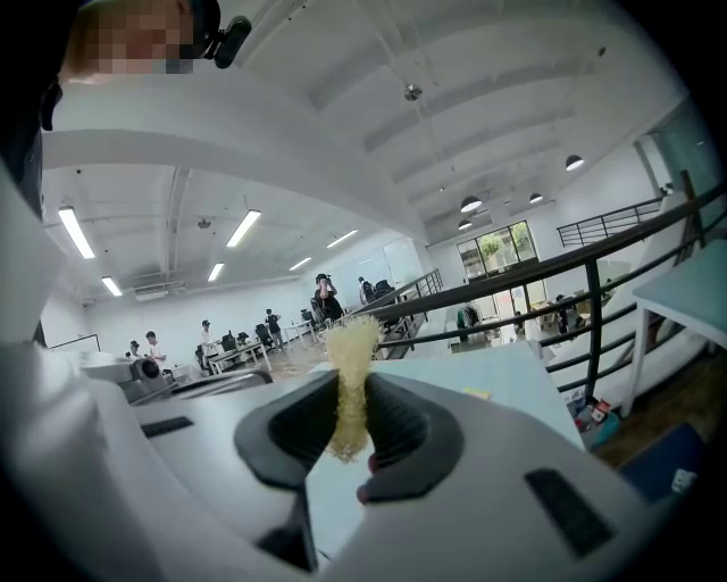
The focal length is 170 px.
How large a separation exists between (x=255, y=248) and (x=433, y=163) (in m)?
5.561

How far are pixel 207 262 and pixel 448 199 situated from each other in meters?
8.148

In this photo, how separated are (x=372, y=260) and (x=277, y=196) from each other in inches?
130.34

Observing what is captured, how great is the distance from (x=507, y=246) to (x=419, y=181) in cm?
394.3

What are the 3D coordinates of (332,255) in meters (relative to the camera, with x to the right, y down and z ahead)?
(-0.773, -1.237, 6.017)

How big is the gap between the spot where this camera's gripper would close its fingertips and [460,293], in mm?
917

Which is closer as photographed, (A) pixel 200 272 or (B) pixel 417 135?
(B) pixel 417 135

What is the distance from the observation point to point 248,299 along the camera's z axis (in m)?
5.759

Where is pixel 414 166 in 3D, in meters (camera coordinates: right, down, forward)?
(1.445, -2.964, 3.480)

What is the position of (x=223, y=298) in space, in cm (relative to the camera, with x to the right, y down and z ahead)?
(-453.1, 29.6, 512.3)

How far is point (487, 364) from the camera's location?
0.538 metres

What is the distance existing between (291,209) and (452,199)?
539.9 cm

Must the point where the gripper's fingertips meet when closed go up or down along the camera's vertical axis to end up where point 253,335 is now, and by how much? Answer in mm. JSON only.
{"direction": "down", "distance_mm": 1601}

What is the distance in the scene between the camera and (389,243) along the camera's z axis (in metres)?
5.285

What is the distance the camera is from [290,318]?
20.571ft

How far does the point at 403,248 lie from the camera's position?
202.57 inches

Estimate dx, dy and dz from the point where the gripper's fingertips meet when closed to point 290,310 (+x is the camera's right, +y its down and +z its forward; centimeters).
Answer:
(-244.0, 75.7, 624.7)

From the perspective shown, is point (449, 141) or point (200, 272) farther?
point (200, 272)

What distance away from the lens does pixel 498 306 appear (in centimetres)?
532.4

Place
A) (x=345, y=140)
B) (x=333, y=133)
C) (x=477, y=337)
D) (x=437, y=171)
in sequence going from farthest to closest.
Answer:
(x=477, y=337) → (x=437, y=171) → (x=345, y=140) → (x=333, y=133)

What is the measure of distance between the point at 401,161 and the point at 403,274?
3057 millimetres

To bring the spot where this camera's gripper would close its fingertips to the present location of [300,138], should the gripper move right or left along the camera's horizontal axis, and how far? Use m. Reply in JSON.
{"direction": "left", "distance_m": 0.518}

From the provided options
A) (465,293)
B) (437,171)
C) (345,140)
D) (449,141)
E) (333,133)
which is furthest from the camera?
(437,171)

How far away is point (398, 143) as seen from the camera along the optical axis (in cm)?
274.4

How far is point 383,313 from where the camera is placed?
3.564ft

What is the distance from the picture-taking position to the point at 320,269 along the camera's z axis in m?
6.189

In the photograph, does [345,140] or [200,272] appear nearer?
[345,140]
